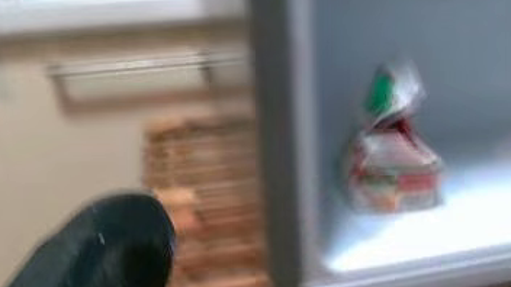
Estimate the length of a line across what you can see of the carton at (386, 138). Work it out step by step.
Physical span ≈ 10.2 cm
Edges: (373, 77), (403, 211)
Span in pixels = √((403 - 373)² + (211 - 77)²) = 137 px
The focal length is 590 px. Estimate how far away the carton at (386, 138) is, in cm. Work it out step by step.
Distance = focal length · physical span / span in pixels = 590 · 10.2 / 137 = 43.9 cm
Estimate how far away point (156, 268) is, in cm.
9.0
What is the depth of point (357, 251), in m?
0.419
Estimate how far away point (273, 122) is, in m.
0.317
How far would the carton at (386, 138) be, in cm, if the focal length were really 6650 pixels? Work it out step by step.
Distance = focal length · physical span / span in pixels = 6650 · 10.2 / 137 = 495.1 cm
